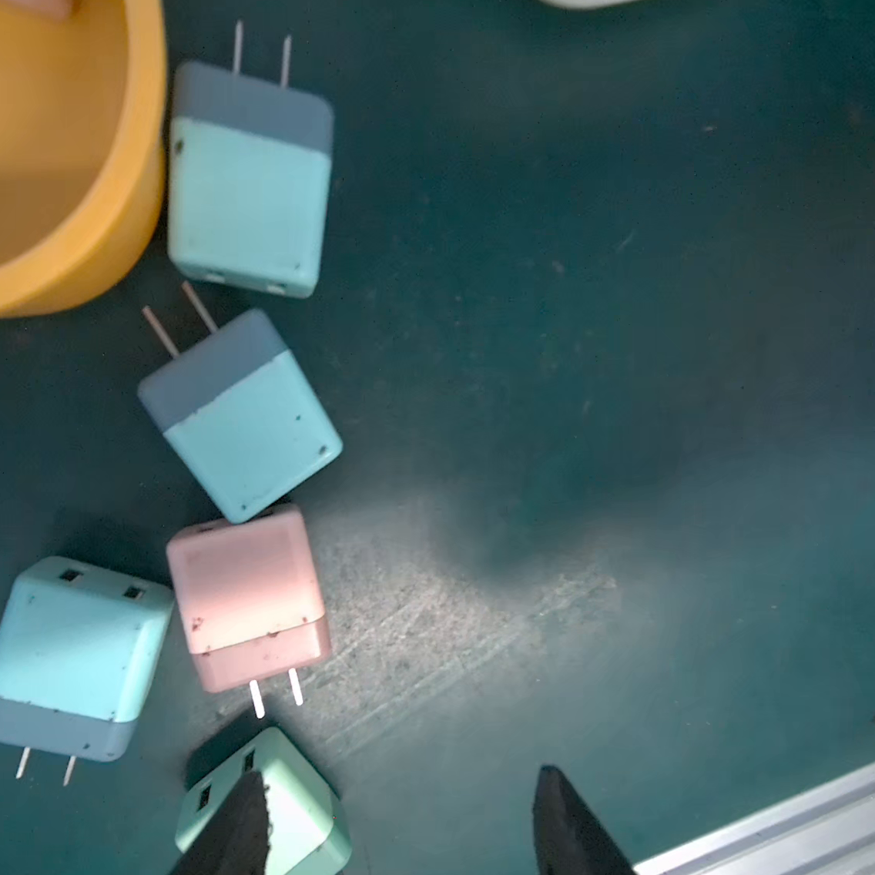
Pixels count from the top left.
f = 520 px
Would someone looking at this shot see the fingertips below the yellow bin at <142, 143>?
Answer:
Yes
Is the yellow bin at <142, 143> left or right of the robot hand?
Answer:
Left
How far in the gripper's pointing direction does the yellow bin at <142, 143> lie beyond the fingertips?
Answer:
4.6 centimeters
